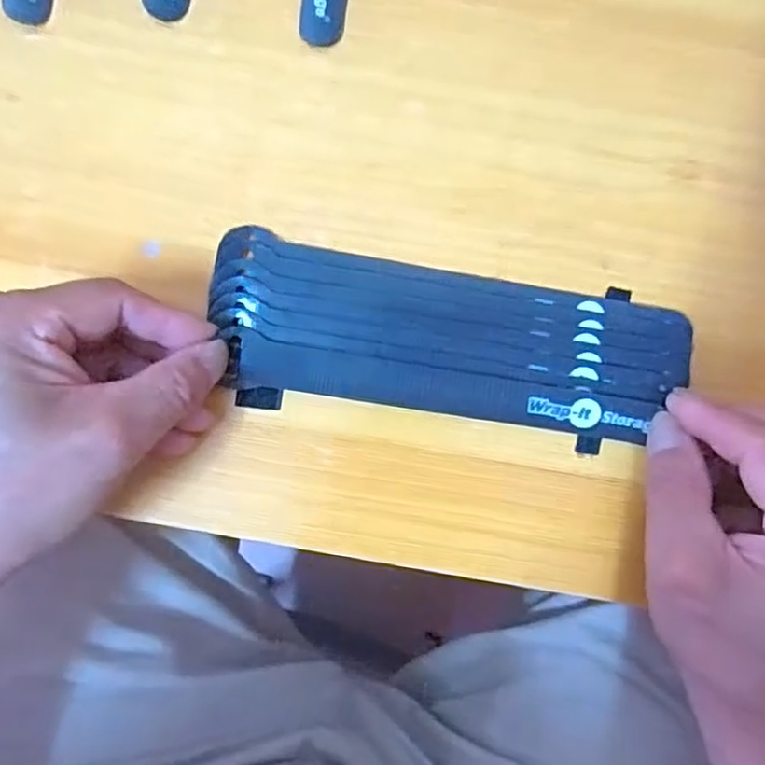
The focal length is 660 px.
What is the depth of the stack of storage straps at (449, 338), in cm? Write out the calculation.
Edges: (207, 298), (689, 384)
Actual span: about 20.7 cm
Span in pixels = sqrt((689 - 207)^2 + (384 - 298)^2) = 490 px
Distance from the camera = focal length * actual span / span in pixels = 660 * 20.7 / 490 = 27.9 cm
